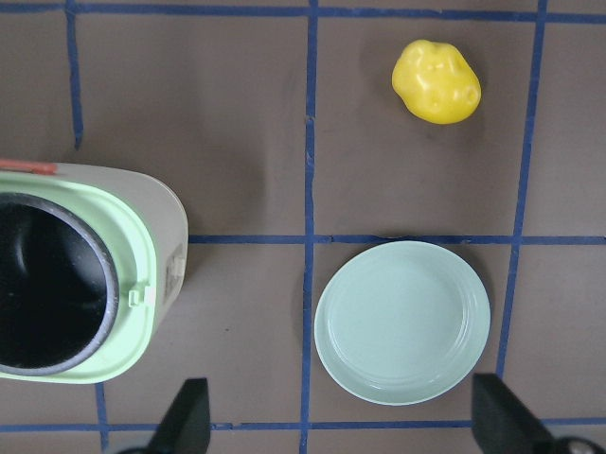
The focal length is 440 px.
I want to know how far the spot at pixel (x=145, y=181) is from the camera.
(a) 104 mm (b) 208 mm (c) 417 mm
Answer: (c)
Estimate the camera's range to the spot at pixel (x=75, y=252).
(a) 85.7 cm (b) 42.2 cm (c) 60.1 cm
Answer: (b)
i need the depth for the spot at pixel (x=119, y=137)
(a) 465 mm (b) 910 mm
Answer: (a)
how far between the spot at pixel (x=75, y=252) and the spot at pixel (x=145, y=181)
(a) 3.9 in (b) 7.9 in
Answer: (a)
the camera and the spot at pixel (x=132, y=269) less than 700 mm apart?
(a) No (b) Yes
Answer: (b)
